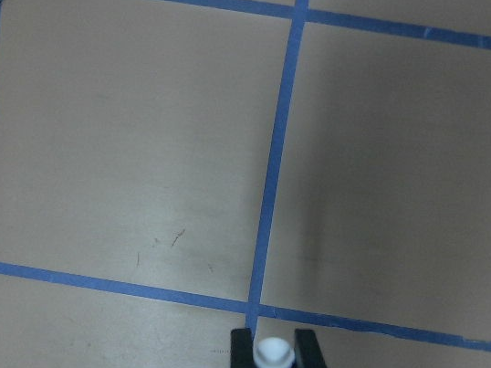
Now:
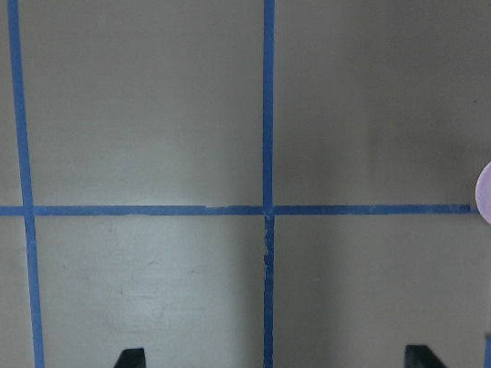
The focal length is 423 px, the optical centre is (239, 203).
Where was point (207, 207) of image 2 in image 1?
[464, 339]
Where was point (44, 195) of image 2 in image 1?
[275, 296]
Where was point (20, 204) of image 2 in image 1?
[245, 299]
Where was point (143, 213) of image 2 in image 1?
[387, 333]
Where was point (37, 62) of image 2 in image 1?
[302, 142]
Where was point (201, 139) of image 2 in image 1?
[475, 258]
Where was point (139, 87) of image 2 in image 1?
[415, 188]
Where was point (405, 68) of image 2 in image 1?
out of view
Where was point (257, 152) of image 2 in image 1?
out of view
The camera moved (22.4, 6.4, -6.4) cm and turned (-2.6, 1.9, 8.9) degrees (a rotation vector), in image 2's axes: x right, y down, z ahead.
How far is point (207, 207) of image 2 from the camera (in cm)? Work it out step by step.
In image 1: (464, 339)
Lens distortion: small
Without the rotation = (464, 339) rotated by (2.6, -1.9, -8.9) degrees = (460, 282)
Parallax in x = 460 - 207 = 253 px
Pixels from centre = 460 - 239 = 221 px
Depth = (focal length * move right - pixels from centre * move ahead) / parallax = (423 * 22.4 - 221 * (-6.4)) / 253 = (9475.2 - (-1414.4)) / 253 = 10889.6 / 253 = 43.0 cm
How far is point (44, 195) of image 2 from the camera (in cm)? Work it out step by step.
In image 1: (275, 296)
Lens distortion: small
Without the rotation = (275, 296) rotated by (2.6, -1.9, -8.9) degrees = (273, 270)
Parallax in x = 273 - 44 = 229 px
Pixels from centre = 273 - 239 = 34 px
Depth = (focal length * move right - pixels from centre * move ahead) / parallax = (423 * 22.4 - 34 * (-6.4)) / 229 = (9475.2 - (-217.6)) / 229 = 9692.8 / 229 = 42.3 cm
